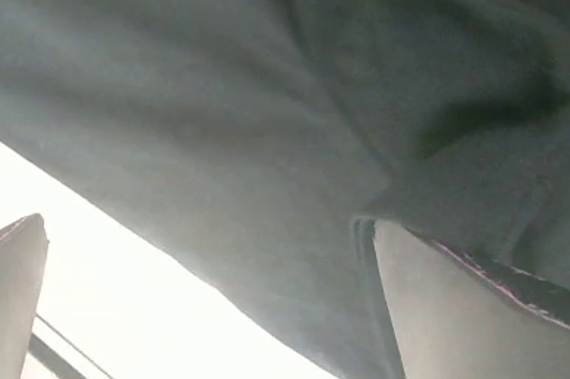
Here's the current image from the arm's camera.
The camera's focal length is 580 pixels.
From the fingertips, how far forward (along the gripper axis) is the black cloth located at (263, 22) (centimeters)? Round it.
around 6 centimeters

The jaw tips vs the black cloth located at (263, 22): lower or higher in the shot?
lower

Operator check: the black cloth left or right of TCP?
right

